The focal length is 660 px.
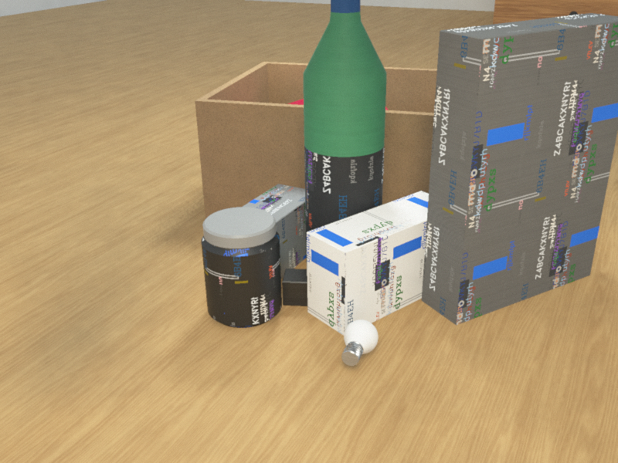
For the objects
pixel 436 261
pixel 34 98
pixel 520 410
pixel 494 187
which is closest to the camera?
pixel 520 410

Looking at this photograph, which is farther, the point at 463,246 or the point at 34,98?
the point at 34,98

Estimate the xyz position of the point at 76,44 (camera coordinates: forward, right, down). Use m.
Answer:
(2.263, -0.794, -0.639)

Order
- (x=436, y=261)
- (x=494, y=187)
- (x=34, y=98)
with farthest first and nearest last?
(x=34, y=98), (x=436, y=261), (x=494, y=187)

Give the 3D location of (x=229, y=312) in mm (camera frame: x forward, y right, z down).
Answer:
(670, -80, 82)

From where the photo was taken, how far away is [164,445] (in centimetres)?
53.2

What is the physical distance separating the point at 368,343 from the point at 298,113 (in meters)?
0.328

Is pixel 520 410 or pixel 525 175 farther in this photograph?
pixel 525 175

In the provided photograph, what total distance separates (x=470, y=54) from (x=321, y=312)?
29.2 centimetres

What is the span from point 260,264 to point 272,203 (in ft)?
0.484

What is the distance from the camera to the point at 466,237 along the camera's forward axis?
0.639m

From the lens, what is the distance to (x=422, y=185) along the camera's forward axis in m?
0.815

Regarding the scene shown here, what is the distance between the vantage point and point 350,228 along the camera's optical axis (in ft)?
2.210

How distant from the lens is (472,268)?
26.02 inches

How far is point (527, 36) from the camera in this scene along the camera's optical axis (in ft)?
1.910

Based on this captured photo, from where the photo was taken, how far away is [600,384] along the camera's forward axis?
0.593 metres

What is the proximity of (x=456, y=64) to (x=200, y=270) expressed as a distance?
1.265ft

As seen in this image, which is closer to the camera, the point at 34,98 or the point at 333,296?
the point at 333,296

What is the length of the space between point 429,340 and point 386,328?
0.046 metres

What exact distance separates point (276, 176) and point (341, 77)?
0.235 m

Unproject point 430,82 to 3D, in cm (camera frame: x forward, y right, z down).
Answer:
(100.6, 18.5, -22.7)

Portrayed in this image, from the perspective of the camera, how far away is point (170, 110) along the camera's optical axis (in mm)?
1462

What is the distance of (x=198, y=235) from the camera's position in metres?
0.884
